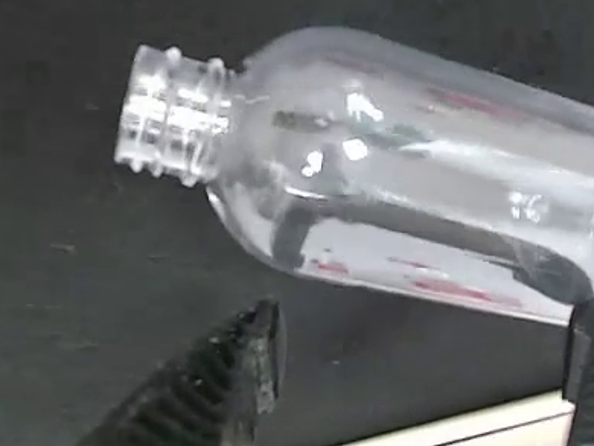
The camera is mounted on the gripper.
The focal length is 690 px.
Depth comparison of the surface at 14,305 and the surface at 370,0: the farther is the surface at 14,305.
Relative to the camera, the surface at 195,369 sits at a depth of 11 cm.
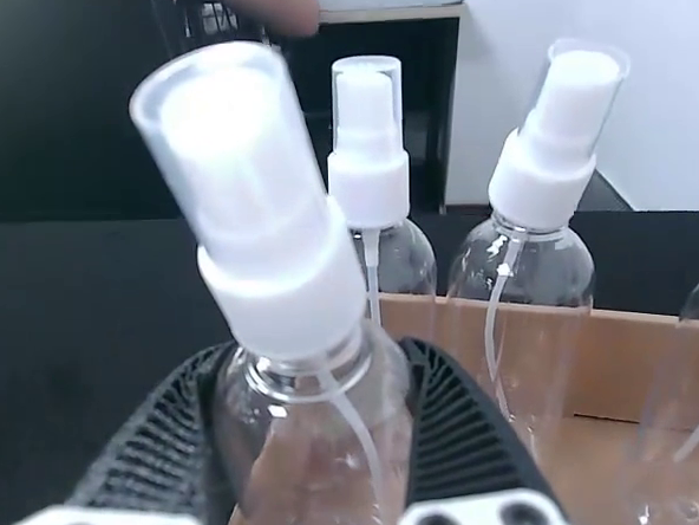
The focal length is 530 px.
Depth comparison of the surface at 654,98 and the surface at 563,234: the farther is the surface at 654,98.
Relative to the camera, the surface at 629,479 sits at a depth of 20 cm.
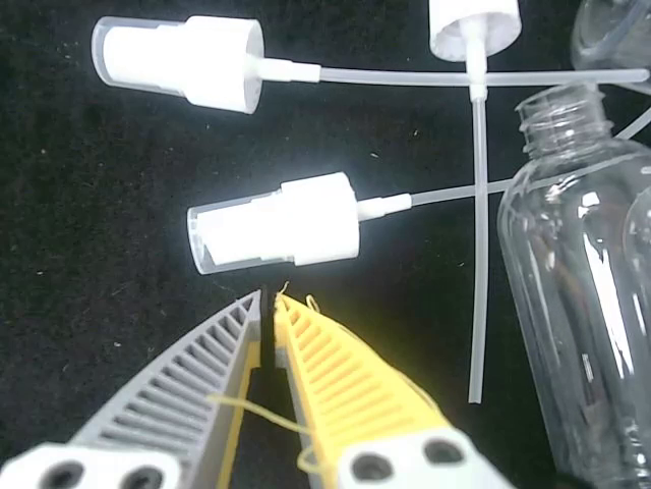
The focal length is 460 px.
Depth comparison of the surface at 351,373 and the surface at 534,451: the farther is the surface at 534,451.
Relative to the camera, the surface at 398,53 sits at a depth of 14 cm.
